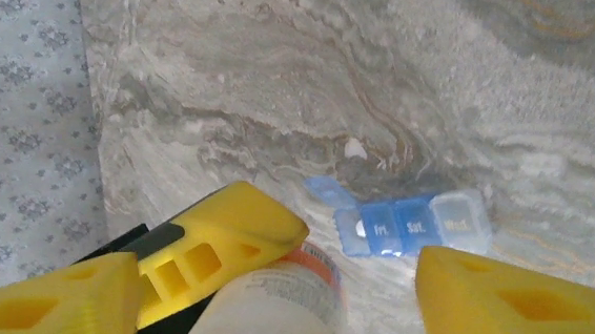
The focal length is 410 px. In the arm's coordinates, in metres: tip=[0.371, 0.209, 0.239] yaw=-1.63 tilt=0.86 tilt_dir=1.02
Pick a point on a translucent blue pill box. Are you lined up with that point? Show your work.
Translucent blue pill box: at (414, 224)
Where the gripper would land if it went straight down: (535, 147)
Gap right in the picture ≈ -0.067 m
Gap up in the picture ≈ -0.057 m
Picture right, in the arm's axes = (cos(yaw), sin(yaw)) = (cos(-1.63), sin(-1.63)) = (-0.059, -0.998)
Picture up, in the arm's axes = (-sin(yaw), cos(yaw)) = (0.998, -0.059)
Move = gap right * picture right + gap up * picture up = -0.067 * (-0.059, -0.998) + (-0.057) * (0.998, -0.059) = (-0.053, 0.070) m
Goal = tip + move = (0.371, 0.209) + (-0.053, 0.070) = (0.318, 0.279) m
Length of the move = sqrt((-0.053)^2 + 0.070^2) = 0.088 m
Lined up (within 0.02 m)? 0.088 >= 0.02, so no
